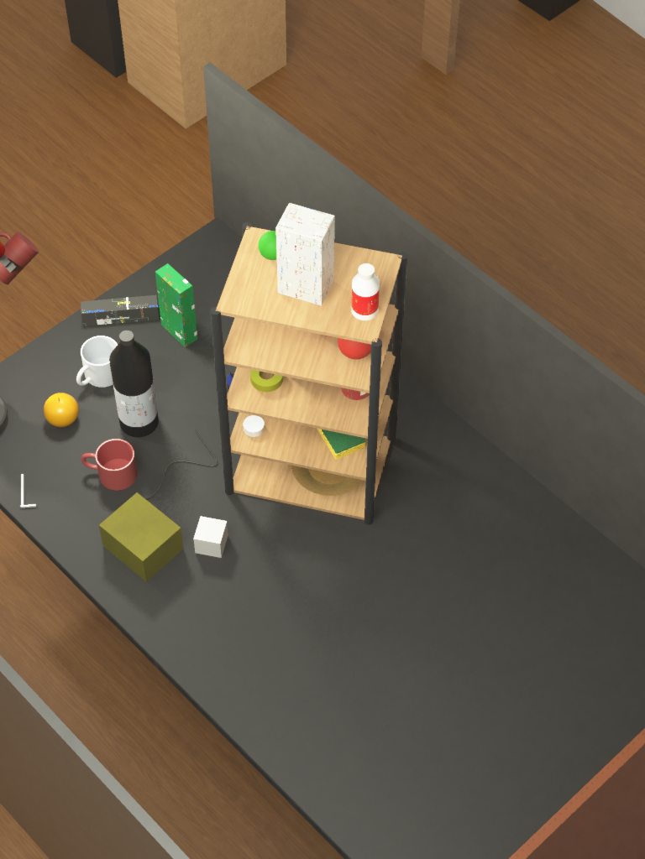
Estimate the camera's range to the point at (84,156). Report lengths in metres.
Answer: Somewhere near 5.29 meters.
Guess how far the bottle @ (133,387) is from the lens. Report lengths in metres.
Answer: The camera is 3.66 meters from the bottle @ (133,387).
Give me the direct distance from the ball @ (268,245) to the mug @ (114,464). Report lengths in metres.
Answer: 0.76 meters or so.
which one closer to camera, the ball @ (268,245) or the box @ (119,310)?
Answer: Should be the ball.
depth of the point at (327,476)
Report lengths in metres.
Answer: That's 3.73 meters.
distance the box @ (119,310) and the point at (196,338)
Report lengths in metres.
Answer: Best guess: 0.19 meters.
